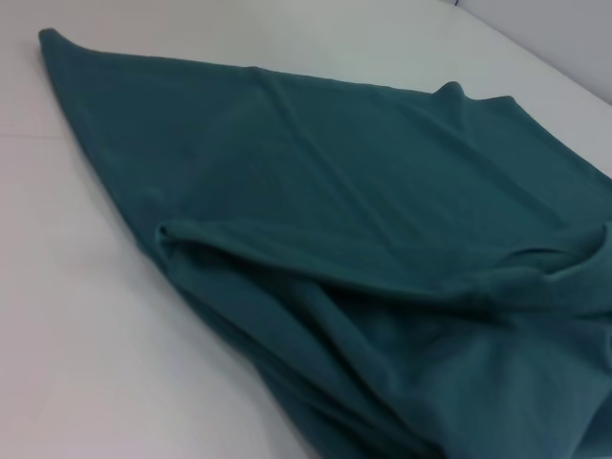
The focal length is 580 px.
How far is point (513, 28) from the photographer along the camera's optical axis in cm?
104.2

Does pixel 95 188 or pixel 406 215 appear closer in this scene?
pixel 95 188

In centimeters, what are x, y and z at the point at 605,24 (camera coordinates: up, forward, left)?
(32.2, 90.2, -47.0)

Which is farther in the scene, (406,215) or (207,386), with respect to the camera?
(406,215)

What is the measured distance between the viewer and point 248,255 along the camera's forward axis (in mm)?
292

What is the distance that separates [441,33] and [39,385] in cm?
83.3

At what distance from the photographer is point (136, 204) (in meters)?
0.312

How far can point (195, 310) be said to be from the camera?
268 mm

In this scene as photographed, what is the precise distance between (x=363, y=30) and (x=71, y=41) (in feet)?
1.413

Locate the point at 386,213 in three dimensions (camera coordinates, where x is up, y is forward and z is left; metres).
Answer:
(0.013, 0.388, -0.058)

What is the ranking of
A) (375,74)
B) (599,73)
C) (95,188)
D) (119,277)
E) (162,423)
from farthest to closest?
(599,73), (375,74), (95,188), (119,277), (162,423)

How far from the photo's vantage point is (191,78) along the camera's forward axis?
1.516 ft

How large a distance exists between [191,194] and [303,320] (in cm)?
10.5

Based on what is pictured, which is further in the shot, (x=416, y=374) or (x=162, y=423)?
(x=416, y=374)

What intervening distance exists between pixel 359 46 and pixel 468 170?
0.919 ft

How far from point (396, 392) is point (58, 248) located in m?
0.166

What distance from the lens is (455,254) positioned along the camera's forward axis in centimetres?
36.8

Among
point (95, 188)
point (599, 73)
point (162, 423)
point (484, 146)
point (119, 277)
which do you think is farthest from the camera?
point (599, 73)

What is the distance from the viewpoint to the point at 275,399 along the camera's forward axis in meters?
0.242

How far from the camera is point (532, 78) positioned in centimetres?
85.9

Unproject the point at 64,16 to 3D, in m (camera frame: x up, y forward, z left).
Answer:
(0.179, 0.484, 0.194)

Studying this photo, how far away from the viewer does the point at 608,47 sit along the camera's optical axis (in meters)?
0.902

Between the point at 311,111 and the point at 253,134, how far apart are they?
8.5 cm
